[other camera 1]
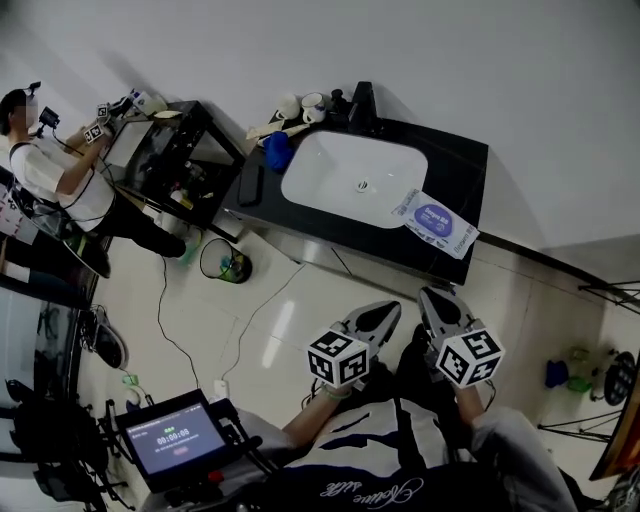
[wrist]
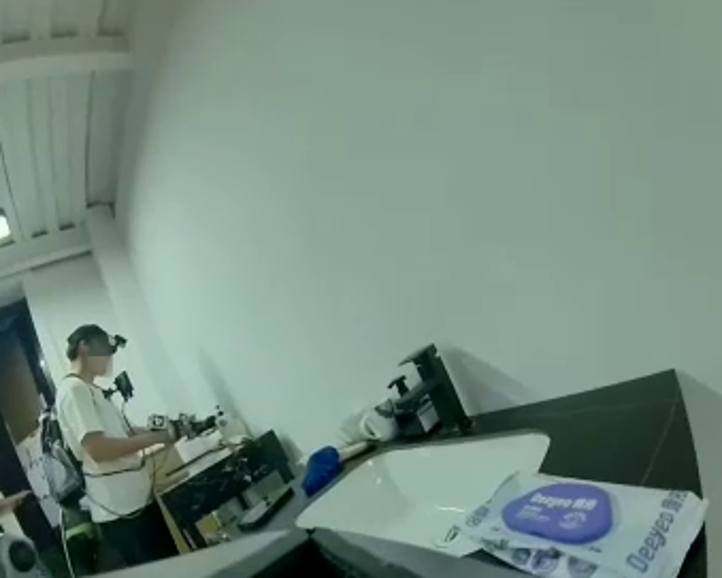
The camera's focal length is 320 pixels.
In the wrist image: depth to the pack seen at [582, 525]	0.2 m
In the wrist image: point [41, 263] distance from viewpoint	1.9 m
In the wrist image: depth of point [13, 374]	1.7 m
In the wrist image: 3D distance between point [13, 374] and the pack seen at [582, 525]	3.4 m
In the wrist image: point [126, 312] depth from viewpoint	2.0 m
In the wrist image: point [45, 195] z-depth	1.7 m
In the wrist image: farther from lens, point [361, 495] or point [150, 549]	point [150, 549]
